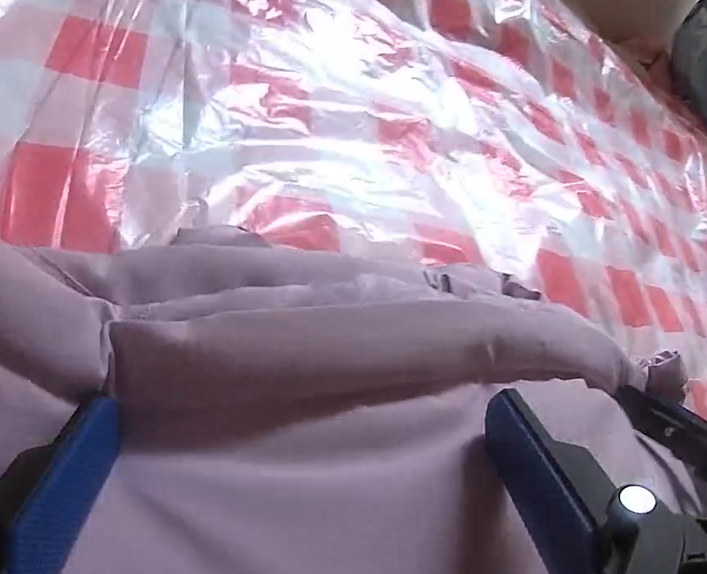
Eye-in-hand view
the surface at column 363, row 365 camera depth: 141 millimeters
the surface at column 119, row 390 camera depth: 125 millimeters
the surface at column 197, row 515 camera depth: 112 millimeters
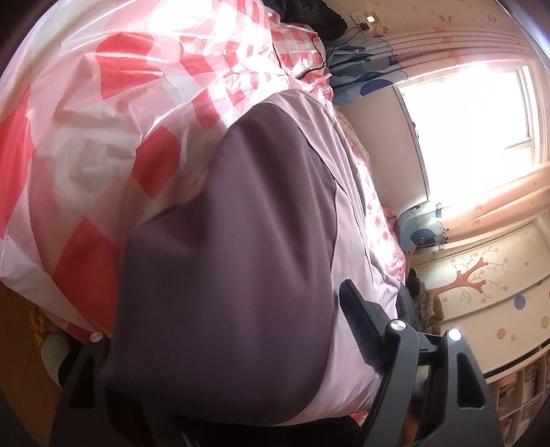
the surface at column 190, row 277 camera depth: 75 millimeters
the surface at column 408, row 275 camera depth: 1417 millimeters
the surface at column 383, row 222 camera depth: 1207 millimeters
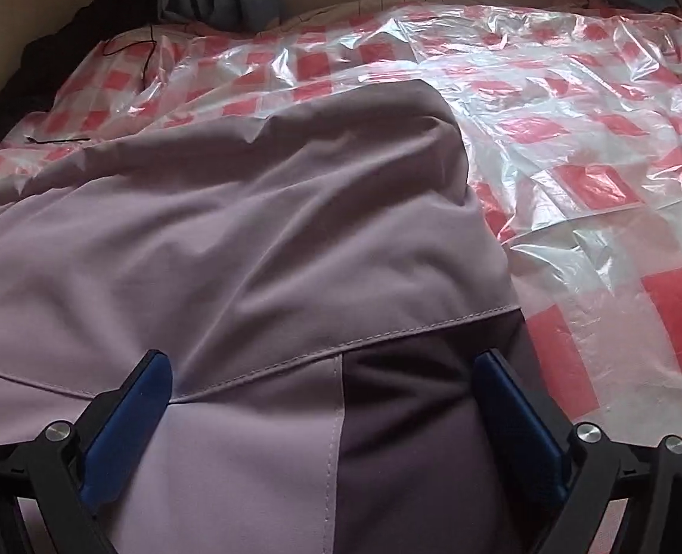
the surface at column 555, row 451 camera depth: 69 millimeters
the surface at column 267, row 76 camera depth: 578 millimeters
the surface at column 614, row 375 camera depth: 122 millimeters
